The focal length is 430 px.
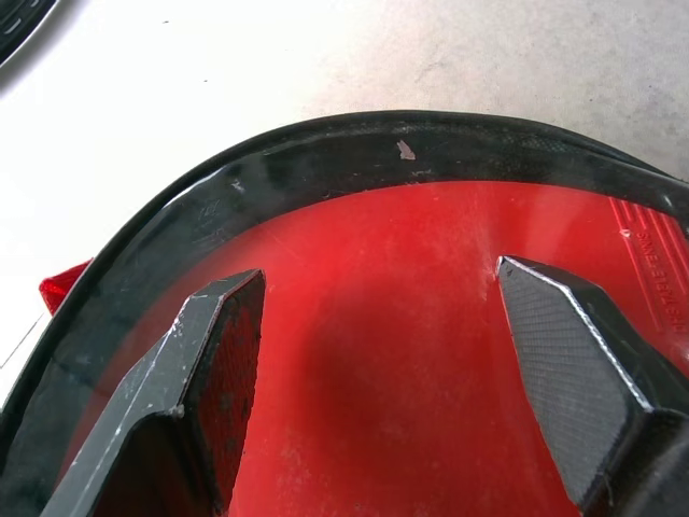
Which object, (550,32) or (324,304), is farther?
(550,32)

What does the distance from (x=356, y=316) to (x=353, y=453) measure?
0.032 meters

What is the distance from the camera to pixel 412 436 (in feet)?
0.308

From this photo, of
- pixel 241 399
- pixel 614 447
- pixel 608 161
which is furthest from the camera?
pixel 608 161

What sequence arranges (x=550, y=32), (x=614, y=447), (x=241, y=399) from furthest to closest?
(x=550, y=32) → (x=241, y=399) → (x=614, y=447)

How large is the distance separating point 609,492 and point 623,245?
6.6 centimetres

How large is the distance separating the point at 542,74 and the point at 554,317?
0.323 ft

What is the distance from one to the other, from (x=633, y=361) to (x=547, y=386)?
0.021 meters

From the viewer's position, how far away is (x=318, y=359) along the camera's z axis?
0.104 meters

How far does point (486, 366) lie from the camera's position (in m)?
0.100

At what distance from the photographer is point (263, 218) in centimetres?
12.2

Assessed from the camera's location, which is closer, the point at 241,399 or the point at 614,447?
the point at 614,447

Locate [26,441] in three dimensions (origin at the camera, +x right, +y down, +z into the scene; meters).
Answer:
(-0.074, 0.042, 0.095)

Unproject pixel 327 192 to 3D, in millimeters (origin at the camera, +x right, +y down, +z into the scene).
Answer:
(-6, -19, 124)

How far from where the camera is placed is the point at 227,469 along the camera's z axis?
0.071m

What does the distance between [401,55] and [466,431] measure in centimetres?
12.5

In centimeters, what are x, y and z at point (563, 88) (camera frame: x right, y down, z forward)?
(6.9, -5.5, 13.5)

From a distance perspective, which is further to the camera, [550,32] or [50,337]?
[550,32]

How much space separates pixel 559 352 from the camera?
0.075 meters

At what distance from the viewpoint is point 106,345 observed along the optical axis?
0.107 m

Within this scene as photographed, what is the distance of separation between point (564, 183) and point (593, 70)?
0.050m

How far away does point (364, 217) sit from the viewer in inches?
4.74

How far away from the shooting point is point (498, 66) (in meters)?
0.143
